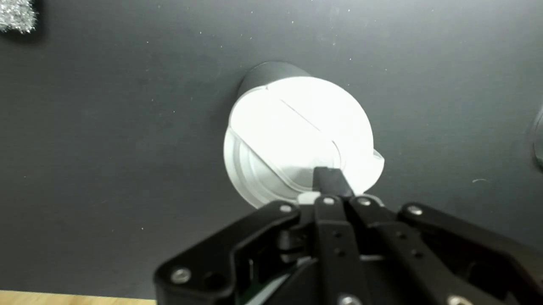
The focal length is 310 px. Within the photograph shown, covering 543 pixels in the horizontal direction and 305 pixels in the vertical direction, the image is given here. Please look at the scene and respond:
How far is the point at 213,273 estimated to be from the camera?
0.285 ft

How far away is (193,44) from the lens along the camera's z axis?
1.259 ft

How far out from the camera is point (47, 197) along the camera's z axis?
1.429 ft

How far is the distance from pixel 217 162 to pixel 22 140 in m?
0.254

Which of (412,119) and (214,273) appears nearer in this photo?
(214,273)

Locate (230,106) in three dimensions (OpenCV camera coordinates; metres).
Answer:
(-0.057, -0.063, 0.411)

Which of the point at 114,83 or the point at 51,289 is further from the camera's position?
the point at 51,289

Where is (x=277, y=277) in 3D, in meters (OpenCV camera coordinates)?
(0.002, 0.046, 0.116)

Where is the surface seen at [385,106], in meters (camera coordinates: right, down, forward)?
(0.152, -0.065, 0.423)

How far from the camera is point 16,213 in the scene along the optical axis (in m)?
0.440

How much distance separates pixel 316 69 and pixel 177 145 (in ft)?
0.692

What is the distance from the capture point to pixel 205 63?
39.2 cm

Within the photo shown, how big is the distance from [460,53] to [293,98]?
13.56 inches

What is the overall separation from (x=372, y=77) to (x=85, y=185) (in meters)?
0.417

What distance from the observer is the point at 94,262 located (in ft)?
1.552

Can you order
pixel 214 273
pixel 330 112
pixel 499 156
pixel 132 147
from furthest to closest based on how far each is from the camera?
pixel 499 156 > pixel 132 147 > pixel 330 112 > pixel 214 273

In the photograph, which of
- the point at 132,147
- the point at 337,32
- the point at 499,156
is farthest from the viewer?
the point at 499,156

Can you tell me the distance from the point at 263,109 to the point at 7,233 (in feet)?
1.596

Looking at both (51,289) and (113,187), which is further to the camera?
(51,289)

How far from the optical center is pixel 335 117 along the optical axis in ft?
0.568

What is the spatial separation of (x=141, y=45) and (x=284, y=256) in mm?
351

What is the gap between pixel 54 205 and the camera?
44.0 centimetres

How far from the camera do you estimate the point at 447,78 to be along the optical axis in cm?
41.5
